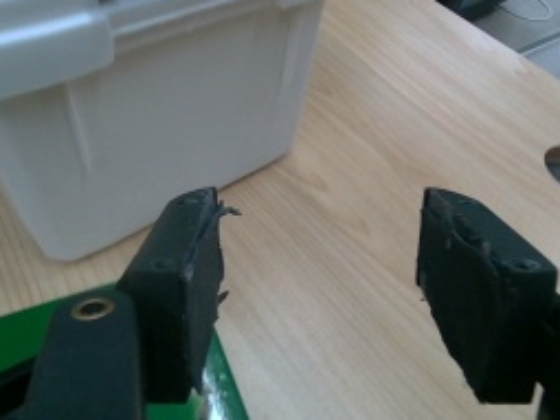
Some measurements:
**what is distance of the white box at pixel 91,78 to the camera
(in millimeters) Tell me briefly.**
The z-distance from the camera to the white box at pixel 91,78 is 163 millimeters.

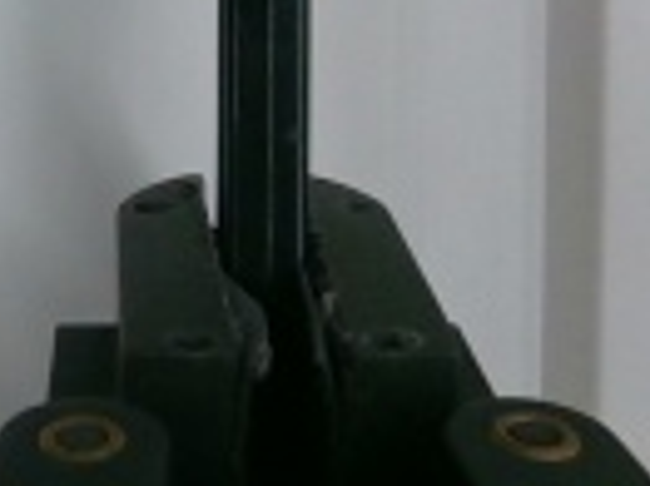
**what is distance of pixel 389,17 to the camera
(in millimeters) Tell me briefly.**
The z-distance from the camera to pixel 389,17 is 173 millimeters.

